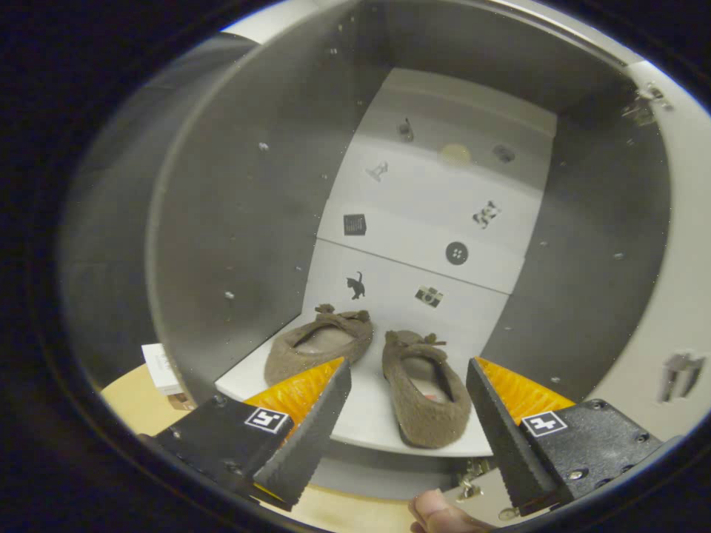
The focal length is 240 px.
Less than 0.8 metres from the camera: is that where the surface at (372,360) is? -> Yes.
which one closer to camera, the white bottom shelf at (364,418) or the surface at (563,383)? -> The surface at (563,383).
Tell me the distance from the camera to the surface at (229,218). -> 0.194 metres.
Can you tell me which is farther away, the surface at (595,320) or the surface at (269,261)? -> The surface at (269,261).
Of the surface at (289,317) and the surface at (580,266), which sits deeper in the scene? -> The surface at (289,317).
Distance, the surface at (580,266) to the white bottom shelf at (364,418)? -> 0.312 metres.
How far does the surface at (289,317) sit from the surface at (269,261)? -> 0.149 metres.
